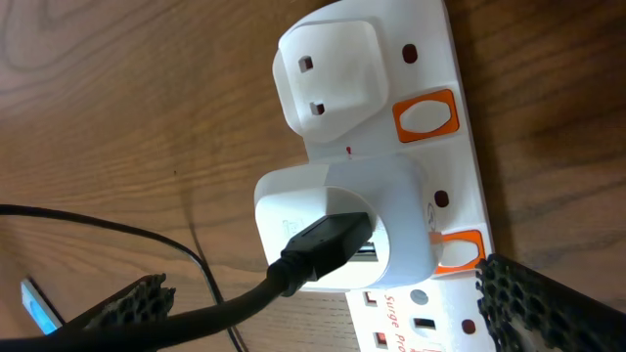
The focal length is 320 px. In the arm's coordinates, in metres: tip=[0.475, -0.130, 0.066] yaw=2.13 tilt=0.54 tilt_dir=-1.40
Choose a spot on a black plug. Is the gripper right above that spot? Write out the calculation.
Black plug: at (323, 247)
Going straight down, the gripper lands at: (332, 267)
Gap right in the image ≈ 0.009 m (as if seen from straight overhead; perspective puts the point's pixel left of the landing spot)
Gap up in the image ≈ 0.020 m
Image right, in the arm's axes = (cos(yaw), sin(yaw)) = (cos(2.13), sin(2.13)) = (-0.531, 0.848)
Image up, in the arm's axes = (-sin(yaw), cos(yaw)) = (-0.848, -0.531)
Move = gap right · image right + gap up · image up = 0.009 · (-0.531, 0.848) + 0.020 · (-0.848, -0.531) = (-0.022, -0.003) m
Target = tip + move = (0.475, -0.130) + (-0.022, -0.003) = (0.453, -0.133) m
Length of the move = √((-0.022)² + (-0.003)²) = 0.022 m
Lined up (within 0.02 m)? 0.022 ≥ 0.02, so no
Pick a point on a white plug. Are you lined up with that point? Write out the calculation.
White plug: at (329, 66)
Going straight down, the gripper lands at: (332, 267)
Gap right in the image ≈ -0.016 m
Gap up in the image ≈ 0.068 m
Image right, in the arm's axes = (cos(yaw), sin(yaw)) = (cos(2.13), sin(2.13)) = (-0.531, 0.848)
Image up, in the arm's axes = (-sin(yaw), cos(yaw)) = (-0.848, -0.531)
Move = gap right · image right + gap up · image up = -0.016 · (-0.531, 0.848) + 0.068 · (-0.848, -0.531) = (-0.049, -0.050) m
Target = tip + move = (0.475, -0.130) + (-0.049, -0.050) = (0.426, -0.180) m
Length of the move = √((-0.049)² + (-0.050)²) = 0.070 m
Lined up (within 0.02 m)? 0.070 ≥ 0.02, so no
